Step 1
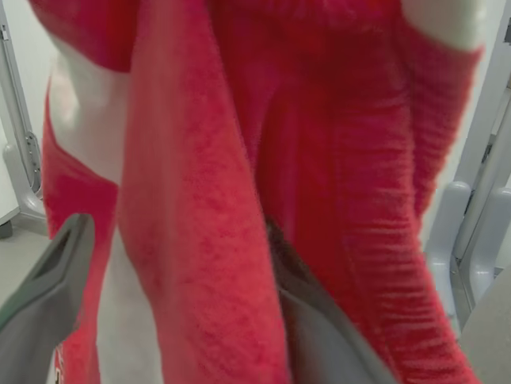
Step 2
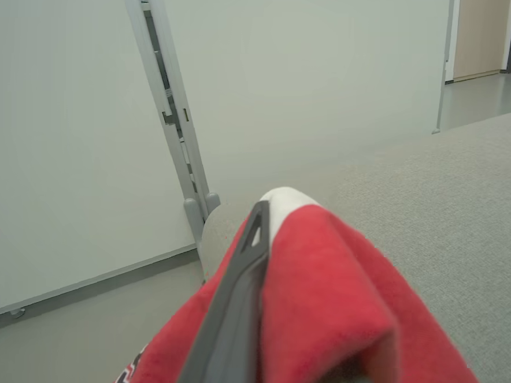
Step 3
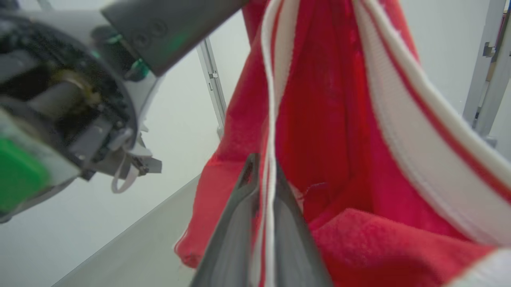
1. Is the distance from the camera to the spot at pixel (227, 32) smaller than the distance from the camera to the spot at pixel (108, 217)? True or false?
False.
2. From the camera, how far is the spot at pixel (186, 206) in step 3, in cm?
86.2
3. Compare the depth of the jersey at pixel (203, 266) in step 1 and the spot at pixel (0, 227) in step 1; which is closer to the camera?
jersey at pixel (203, 266) in step 1
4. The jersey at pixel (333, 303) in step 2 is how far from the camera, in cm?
6.0
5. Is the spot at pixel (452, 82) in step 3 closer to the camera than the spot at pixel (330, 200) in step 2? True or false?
False.
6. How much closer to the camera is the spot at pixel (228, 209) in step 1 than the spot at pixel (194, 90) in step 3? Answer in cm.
77.5
